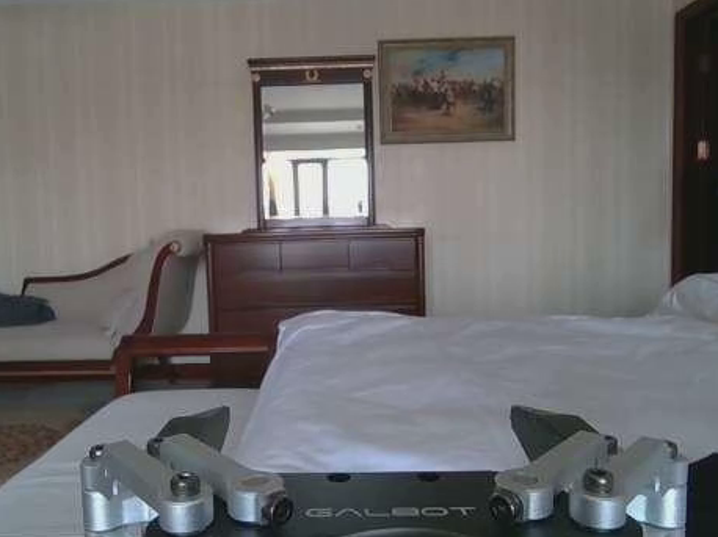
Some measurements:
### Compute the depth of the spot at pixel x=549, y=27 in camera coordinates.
3.70 metres

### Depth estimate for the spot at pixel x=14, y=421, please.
2.87 metres

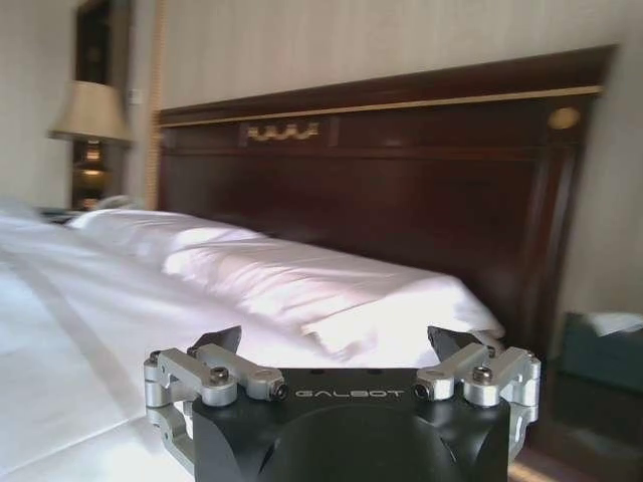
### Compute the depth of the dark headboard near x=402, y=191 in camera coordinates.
1.11 metres

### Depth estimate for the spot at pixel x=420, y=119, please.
1.07 metres

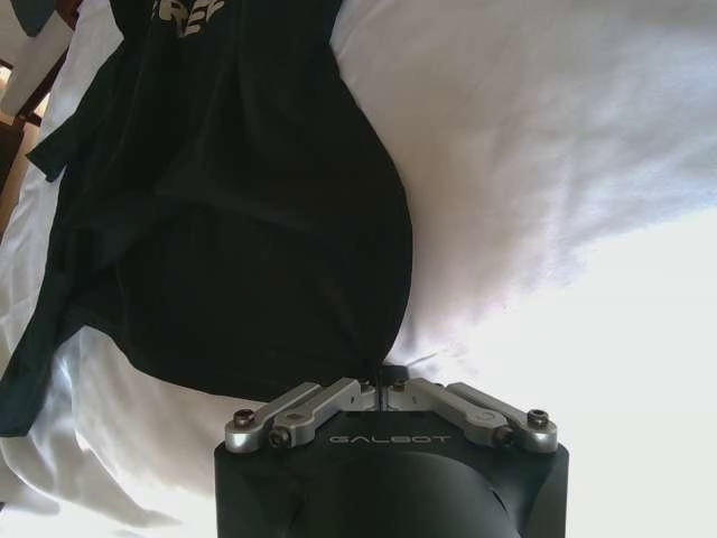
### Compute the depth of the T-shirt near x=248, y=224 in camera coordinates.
0.28 metres

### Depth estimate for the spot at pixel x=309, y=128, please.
0.27 metres

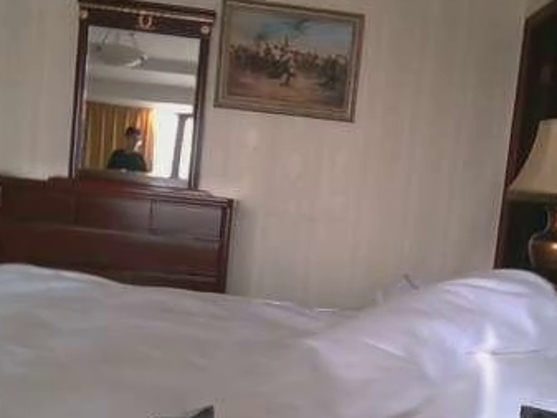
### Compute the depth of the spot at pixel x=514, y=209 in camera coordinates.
3.66 metres

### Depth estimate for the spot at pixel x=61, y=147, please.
3.76 metres

